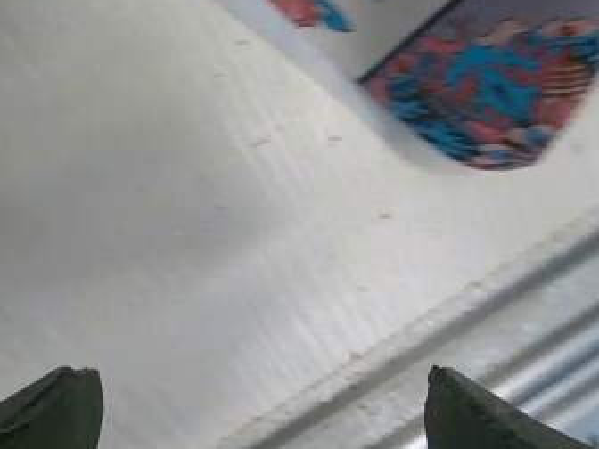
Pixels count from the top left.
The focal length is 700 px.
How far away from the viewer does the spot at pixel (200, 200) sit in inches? 7.2 inches
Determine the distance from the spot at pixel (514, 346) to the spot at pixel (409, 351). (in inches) 1.6 inches
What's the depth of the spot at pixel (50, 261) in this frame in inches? 6.8 inches
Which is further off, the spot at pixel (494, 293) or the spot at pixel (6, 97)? The spot at pixel (494, 293)
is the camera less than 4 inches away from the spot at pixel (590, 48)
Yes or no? No
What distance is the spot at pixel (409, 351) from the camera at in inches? 8.9 inches
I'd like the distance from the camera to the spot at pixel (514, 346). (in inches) 9.5 inches
